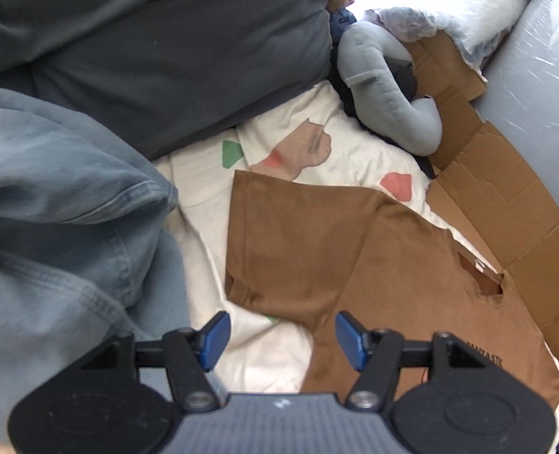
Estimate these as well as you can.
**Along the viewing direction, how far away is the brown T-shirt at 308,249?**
34.0 centimeters from the camera.

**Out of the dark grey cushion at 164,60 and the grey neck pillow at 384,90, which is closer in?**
Should be the dark grey cushion.

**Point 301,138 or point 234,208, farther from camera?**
I'd go with point 301,138.

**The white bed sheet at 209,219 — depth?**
Maybe 32.8 centimeters.

